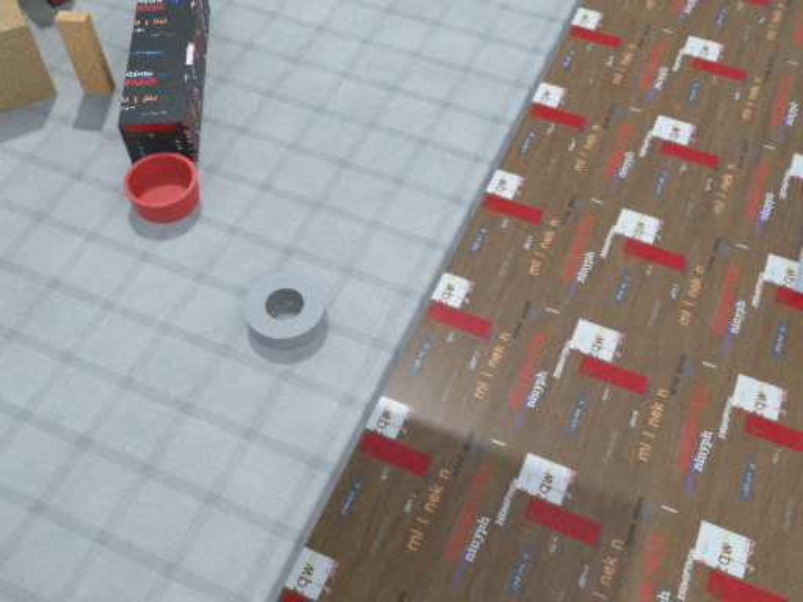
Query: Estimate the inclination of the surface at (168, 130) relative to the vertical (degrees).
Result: 1
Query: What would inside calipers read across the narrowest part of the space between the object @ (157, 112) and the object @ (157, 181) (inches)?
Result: 0.5
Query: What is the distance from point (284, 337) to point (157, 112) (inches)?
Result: 10.2
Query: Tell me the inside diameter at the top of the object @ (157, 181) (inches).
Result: 2.3
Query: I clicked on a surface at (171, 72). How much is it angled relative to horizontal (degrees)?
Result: 0
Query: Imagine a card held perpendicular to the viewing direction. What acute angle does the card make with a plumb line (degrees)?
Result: 56
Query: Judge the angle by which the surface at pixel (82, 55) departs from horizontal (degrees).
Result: 90
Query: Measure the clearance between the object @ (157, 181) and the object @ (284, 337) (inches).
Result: 4.5
